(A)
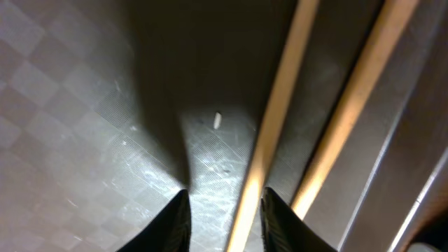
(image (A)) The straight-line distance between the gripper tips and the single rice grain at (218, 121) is 3.7 cm.
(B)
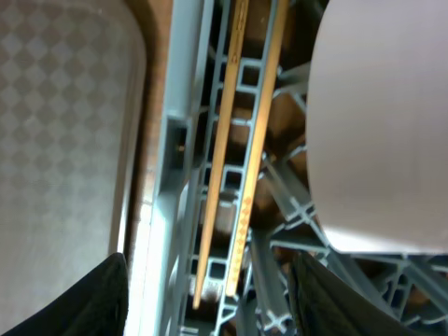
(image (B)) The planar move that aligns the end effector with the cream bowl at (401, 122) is 6.1 cm right and 4.5 cm up.
